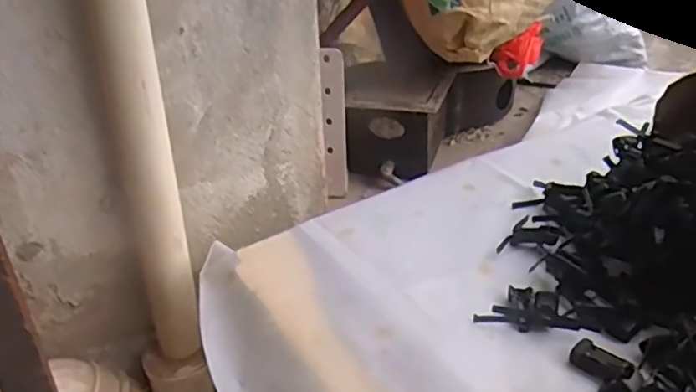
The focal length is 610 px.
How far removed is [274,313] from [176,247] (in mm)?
153

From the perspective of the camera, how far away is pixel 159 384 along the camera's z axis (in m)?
0.688

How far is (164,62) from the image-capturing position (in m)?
0.586

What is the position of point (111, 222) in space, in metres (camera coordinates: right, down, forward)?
(-0.246, 0.027, 0.639)

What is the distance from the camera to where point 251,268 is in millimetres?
612

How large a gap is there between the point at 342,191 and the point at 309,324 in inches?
12.34

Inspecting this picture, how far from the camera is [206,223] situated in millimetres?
695

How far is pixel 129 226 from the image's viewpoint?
0.642m

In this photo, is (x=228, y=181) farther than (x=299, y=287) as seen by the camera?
Yes

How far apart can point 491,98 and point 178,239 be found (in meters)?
0.545

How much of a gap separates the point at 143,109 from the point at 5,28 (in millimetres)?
126

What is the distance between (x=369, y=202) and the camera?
0.699 meters

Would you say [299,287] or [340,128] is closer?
[299,287]

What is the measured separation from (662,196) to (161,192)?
45.1 cm

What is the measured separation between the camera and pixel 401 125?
0.798 m

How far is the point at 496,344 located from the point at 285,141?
1.085 feet

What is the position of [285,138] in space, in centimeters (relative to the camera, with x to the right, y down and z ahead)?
(-7.0, -6.5, 69.3)

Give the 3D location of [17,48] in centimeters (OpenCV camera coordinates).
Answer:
(-28.1, -12.5, 52.1)

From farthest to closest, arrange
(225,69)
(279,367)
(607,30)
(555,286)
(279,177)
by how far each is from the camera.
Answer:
(607,30), (279,177), (225,69), (555,286), (279,367)

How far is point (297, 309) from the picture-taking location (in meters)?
0.532

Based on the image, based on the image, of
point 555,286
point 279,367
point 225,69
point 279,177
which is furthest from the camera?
point 279,177

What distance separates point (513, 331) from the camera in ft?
1.662

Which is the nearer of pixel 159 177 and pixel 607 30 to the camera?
pixel 159 177
